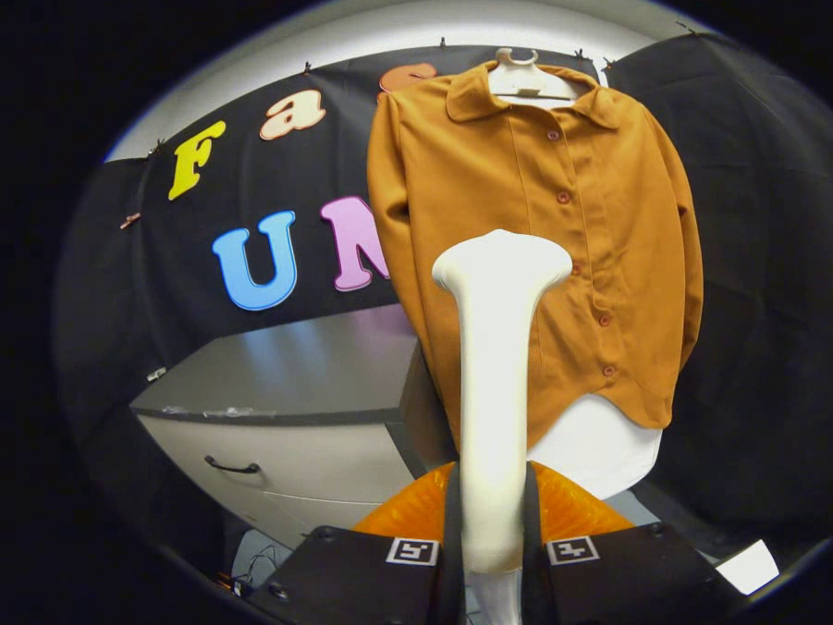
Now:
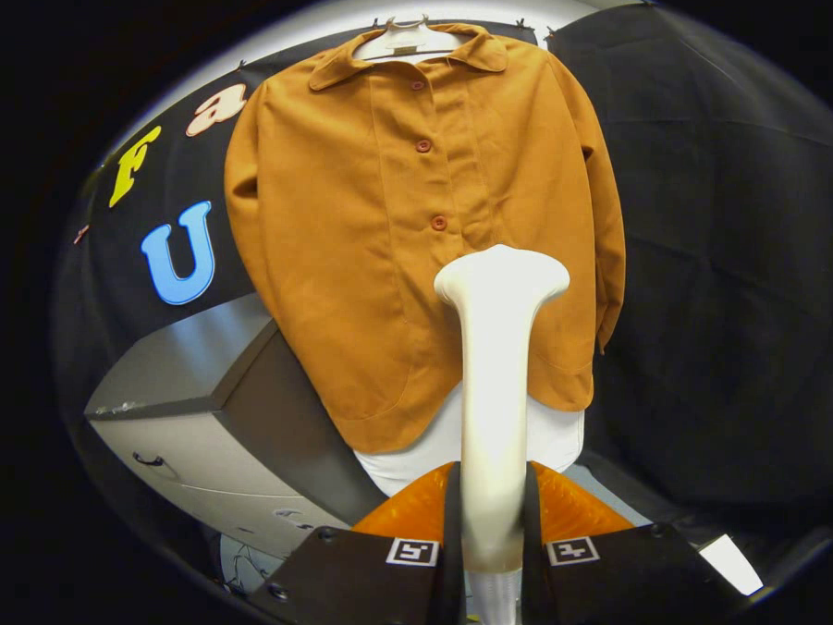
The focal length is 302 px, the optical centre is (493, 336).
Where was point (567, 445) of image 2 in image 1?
[643, 460]
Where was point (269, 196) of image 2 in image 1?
[422, 223]
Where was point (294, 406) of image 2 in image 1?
[423, 417]
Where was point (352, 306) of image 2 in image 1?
hidden
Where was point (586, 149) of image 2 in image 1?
[681, 208]
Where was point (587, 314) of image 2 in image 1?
[676, 350]
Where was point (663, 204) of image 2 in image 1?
[725, 247]
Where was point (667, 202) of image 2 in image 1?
[729, 246]
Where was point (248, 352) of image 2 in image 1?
[411, 368]
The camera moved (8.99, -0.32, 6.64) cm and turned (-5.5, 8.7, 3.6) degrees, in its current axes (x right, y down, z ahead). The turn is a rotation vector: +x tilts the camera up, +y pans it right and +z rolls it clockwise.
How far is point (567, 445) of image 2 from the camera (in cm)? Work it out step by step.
Match in image 1: (643, 460)
Lens distortion: too large to triangulate
Depth by eye ≈ 41.9 cm
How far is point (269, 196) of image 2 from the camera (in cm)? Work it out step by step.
Match in image 1: (422, 223)
Lens distortion: too large to triangulate
Depth by eye ≈ 20.5 cm
